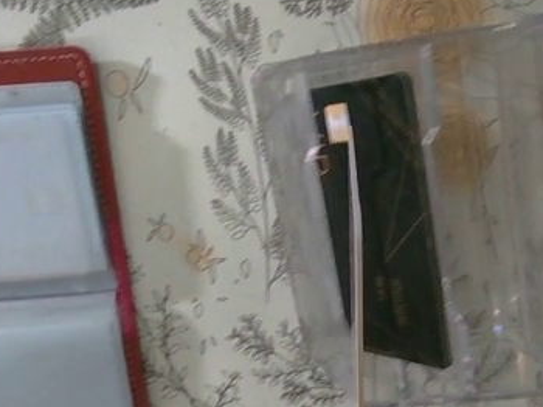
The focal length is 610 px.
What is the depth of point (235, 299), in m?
0.220
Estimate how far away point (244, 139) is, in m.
0.207
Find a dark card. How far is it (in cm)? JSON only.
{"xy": [402, 283], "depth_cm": 17.9}
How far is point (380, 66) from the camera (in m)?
0.168
